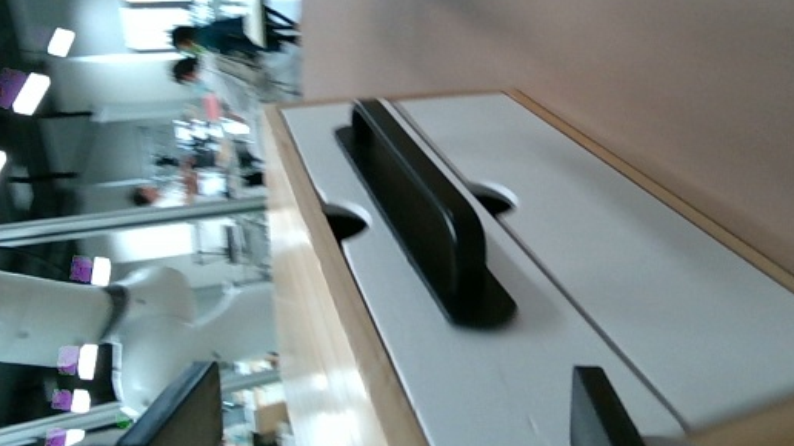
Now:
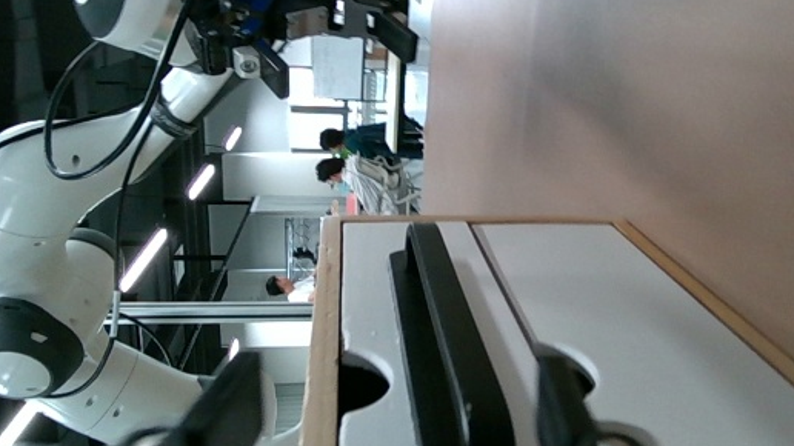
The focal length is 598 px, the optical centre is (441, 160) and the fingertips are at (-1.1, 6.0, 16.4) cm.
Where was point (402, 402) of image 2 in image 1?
[383, 231]
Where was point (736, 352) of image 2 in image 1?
[606, 174]
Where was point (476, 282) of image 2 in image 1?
[414, 142]
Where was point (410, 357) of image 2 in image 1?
[380, 200]
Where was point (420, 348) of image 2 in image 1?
[384, 194]
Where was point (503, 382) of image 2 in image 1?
[467, 200]
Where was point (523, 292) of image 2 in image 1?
[447, 148]
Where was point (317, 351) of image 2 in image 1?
[303, 206]
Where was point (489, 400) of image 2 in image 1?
[463, 210]
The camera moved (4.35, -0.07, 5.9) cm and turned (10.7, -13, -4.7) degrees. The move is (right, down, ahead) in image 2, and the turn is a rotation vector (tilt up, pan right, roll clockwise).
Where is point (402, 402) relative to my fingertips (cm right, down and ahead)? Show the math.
Same point in image 1: (383, 231)
Lens distortion: small
Corrected for the turn = (383, 231) rotated by (-10.7, 13, 4.7) degrees = (509, 349)
Parallax in x = 509 - 402 = 107 px
Pixels from centre = 509 - 441 = 68 px
Depth = (focal length × move right - pixels from centre × move ahead) / parallax = (598 × 4.35 - 68 × 5.9) / 107 = (2601.3 - 401.2) / 107 = 2200.1 / 107 = 20.6 cm
Right of the camera = (x - centre x) × depth / focal length = (402 - 441) × 20.6 / 598 = -1.3 cm
Down from the camera = (y - centre y) × depth / focal length = (402 - 160) × 20.6 / 598 = 8.3 cm
From the fingertips = (right, down, depth) - fingertips = (-1.3, 8.3, 20.6) - (-1.1, 6.0, 16.4) = (-0.2, 2.3, 4.2) cm
Between the fingers? no
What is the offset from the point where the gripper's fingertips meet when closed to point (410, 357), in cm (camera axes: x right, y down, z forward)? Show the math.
Same point in image 1: (380, 200)
Lens distortion: small
Corrected for the turn = (380, 200) rotated by (-10.7, 13, 4.7) degrees = (509, 316)
Parallax in x = 509 - 410 = 99 px
Pixels from centre = 509 - 441 = 68 px
Depth = (focal length × move right - pixels from centre × move ahead) / parallax = (598 × 4.35 - 68 × 5.9) / 99 = (2601.3 - 401.2) / 99 = 2200.1 / 99 = 22.2 cm
Right of the camera = (x - centre x) × depth / focal length = (410 - 441) × 22.2 / 598 = -1.2 cm
Down from the camera = (y - centre y) × depth / focal length = (357 - 160) × 22.2 / 598 = 7.3 cm
From the fingertips = (right, down, depth) - fingertips = (-1.2, 7.3, 22.2) - (-1.1, 6.0, 16.4) = (-0.1, 1.3, 5.8) cm
Between the fingers? no
